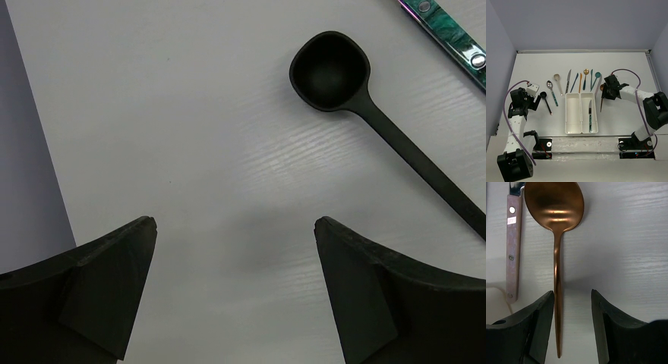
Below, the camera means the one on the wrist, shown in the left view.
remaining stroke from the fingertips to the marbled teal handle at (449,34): 10.2 cm
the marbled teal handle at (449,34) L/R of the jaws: right
